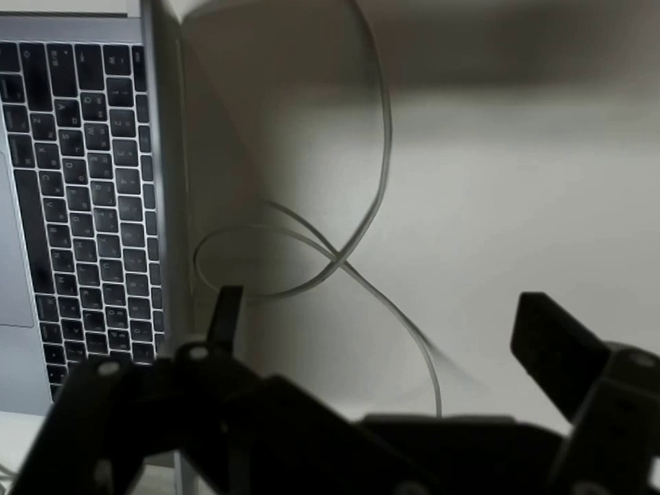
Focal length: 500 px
Please give distance of point [353, 330] from point [474, 425]. (in cm) No need to be exact. 27
Let me know the depth of point [353, 330]. (in cm) No need to be exact. 36
How far from the camera would you say point [438, 66] is, in cm? No need to be exact. 30
Point [592, 175] is how far from the camera, in cm? No need to be exact. 32
